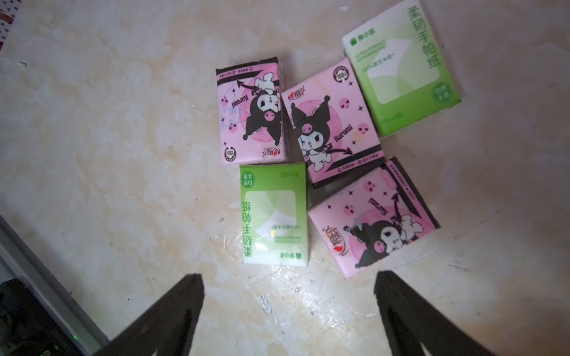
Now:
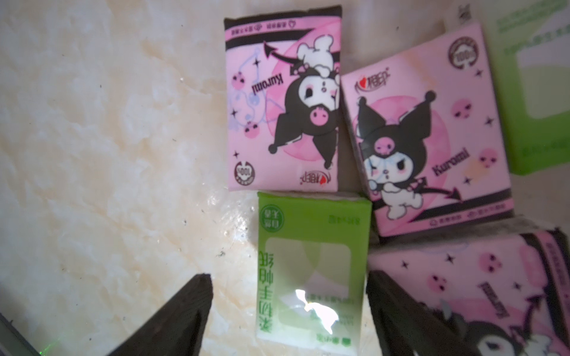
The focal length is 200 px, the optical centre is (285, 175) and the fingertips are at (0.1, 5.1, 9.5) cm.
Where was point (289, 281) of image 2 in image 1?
[260, 218]
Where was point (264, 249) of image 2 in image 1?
[244, 200]
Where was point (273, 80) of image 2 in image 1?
[243, 99]
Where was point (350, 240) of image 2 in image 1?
[294, 187]
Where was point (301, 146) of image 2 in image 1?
[261, 134]
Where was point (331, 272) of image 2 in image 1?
[285, 209]
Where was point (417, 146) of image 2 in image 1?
[324, 126]
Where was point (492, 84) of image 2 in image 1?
[359, 88]
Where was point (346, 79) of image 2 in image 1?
[283, 94]
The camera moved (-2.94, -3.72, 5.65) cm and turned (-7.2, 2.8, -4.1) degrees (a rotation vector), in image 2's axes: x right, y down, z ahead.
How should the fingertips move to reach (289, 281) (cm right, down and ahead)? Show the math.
Same point in image 1: (260, 218)
Lens distortion: small
With the camera's turn undone = (260, 218) rotated by (7.2, -2.8, 4.1) degrees = (248, 190)
Shift in y = 190 − 281 = -91 px
Pixels from centre = 190 − 175 = 15 px
Depth = (focal length × move down − pixels from centre × move ahead) / shift = (200 × (-3.72) − 15 × 5.65) / (-91) = (-744 − 84.75) / (-91) = -828.75 / (-91) = 9.1 cm
Right of the camera ≈ 0.2 cm
Down from the camera ≈ 4.5 cm
Offset = (right, down, depth) − fingertips = (0.2, 4.5, 9.1) − (0.1, 5.1, 9.5) = (0.1, -0.6, -0.4) cm
Between the fingers? yes
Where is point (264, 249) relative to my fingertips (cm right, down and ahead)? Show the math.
Same point in image 1: (244, 200)
Lens distortion: small
With the camera's turn undone = (244, 200) rotated by (7.2, -2.8, 4.1) degrees = (233, 172)
Shift in y = 172 − 249 = -77 px
Pixels from centre = 172 − 175 = -3 px
Depth = (focal length × move down − pixels from centre × move ahead) / shift = (200 × (-3.72) − (-3) × 5.65) / (-77) = (-744 − (-16.95)) / (-77) = -727.05 / (-77) = 9.4 cm
Right of the camera ≈ -1.0 cm
Down from the camera ≈ 3.3 cm
Offset = (right, down, depth) − fingertips = (-1.0, 3.3, 9.4) − (0.1, 5.1, 9.5) = (-1.1, -1.8, -0.1) cm
Between the fingers? maybe
